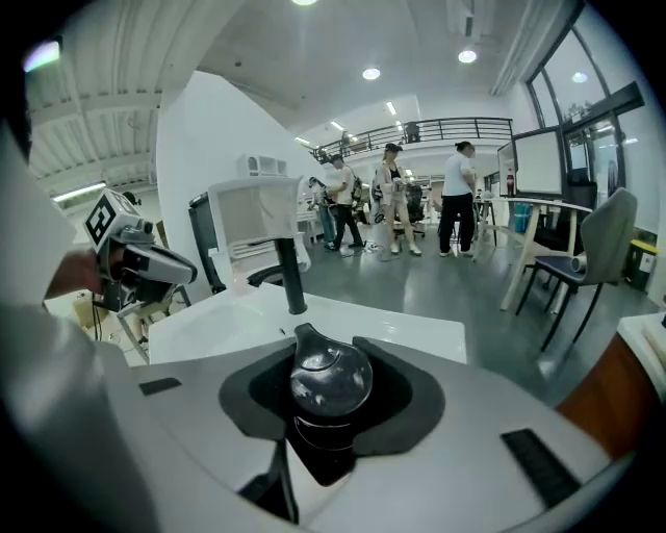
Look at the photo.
distance camera to pixel (350, 310) (cm): 34.9
pixel (400, 162) depth (cm): 464.8
pixel (416, 187) vs pixel (456, 306) nearer: pixel (456, 306)
